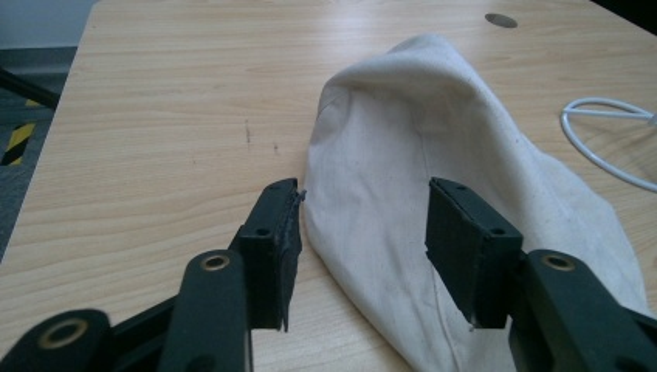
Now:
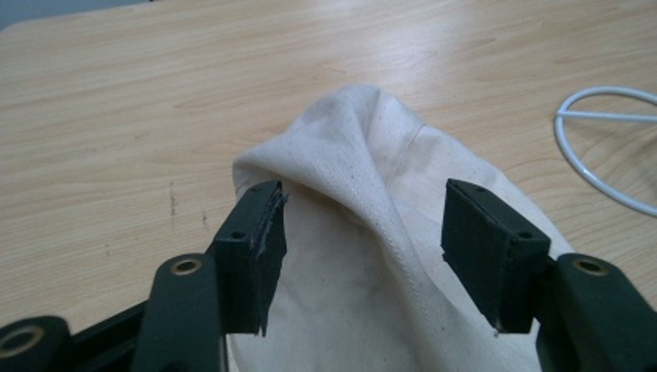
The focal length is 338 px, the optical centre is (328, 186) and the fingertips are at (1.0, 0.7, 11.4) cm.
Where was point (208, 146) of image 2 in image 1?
[276, 99]
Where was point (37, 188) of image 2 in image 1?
[132, 111]
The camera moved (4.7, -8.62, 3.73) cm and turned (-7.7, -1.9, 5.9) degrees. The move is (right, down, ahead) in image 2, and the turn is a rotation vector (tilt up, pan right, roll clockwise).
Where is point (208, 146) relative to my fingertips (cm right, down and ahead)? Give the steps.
In image 1: (276, 99)
Lens distortion: small
With the camera's turn undone = (276, 99) rotated by (7.7, 1.9, -5.9) degrees = (274, 55)
Disparity in y = 55 - 146 = -91 px
Pixels from centre = 55 - 186 = -131 px
Depth = (focal length * move down - pixels from centre * move ahead) / disparity = (338 * (-8.62) - (-131) * 3.73) / (-91) = (-2913.56 - (-488.63)) / (-91) = -2424.93 / (-91) = 26.6 cm
Right of the camera = (x - centre x) * depth / focal length = (208 - 328) * 26.6 / 338 = -9.4 cm
Down from the camera = (y - centre y) * depth / focal length = (146 - 186) * 26.6 / 338 = -3.1 cm
Offset = (right, down, depth) - fingertips = (-9.4, -3.1, 26.6) - (1.0, 0.7, 11.4) = (-10.4, -3.8, 15.2) cm
Would closing now pinch that exact spot? no
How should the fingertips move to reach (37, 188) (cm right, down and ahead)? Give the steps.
In image 1: (132, 111)
Lens distortion: small
With the camera's turn undone = (132, 111) rotated by (7.7, 1.9, -5.9) degrees = (131, 84)
Disparity in y = 84 - 188 = -104 px
Pixels from centre = 84 - 186 = -102 px
Depth = (focal length * move down - pixels from centre * move ahead) / disparity = (338 * (-8.62) - (-102) * 3.73) / (-104) = (-2913.56 - (-380.46)) / (-104) = -2533.1 / (-104) = 24.4 cm
Right of the camera ~ -21.3 cm
Down from the camera ~ 0.2 cm
Offset = (right, down, depth) - fingertips = (-21.3, 0.2, 24.4) - (1.0, 0.7, 11.4) = (-22.3, -0.5, 13.0) cm
Would closing now pinch that exact spot? no
